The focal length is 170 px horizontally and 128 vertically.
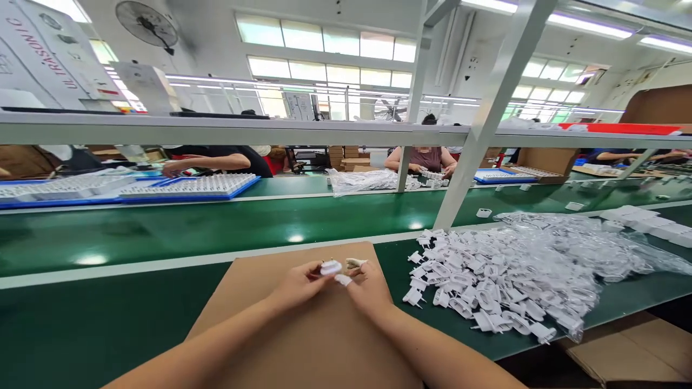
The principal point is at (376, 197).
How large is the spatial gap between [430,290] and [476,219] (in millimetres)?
506

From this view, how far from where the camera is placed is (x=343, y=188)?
0.936 m

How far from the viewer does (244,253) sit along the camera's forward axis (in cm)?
49.6

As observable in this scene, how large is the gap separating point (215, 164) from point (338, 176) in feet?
2.046

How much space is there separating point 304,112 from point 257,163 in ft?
6.847

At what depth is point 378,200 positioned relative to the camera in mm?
899

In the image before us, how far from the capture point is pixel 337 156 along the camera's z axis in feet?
10.071

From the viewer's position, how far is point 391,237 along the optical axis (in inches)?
22.94

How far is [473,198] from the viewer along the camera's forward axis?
96.9 centimetres

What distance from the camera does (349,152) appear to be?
311.4 cm

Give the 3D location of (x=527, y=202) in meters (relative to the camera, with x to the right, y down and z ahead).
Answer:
(0.870, 0.040, 0.977)

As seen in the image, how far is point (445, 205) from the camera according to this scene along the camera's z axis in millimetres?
548

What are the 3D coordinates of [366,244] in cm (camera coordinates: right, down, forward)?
(-3.4, 20.2, 54.4)

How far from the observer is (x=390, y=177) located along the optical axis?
1054mm

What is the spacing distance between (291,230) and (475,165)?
879mm

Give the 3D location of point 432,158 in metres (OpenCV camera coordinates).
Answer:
(0.449, -0.426, 1.387)
